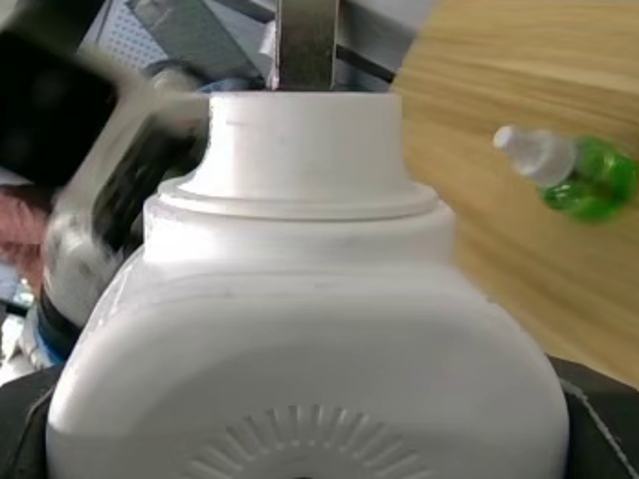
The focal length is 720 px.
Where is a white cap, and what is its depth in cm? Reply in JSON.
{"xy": [542, 155], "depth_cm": 36.3}
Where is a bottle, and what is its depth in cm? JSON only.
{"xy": [586, 178], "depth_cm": 37.0}
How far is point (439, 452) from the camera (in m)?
0.074
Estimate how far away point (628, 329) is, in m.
0.384
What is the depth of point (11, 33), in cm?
17.9
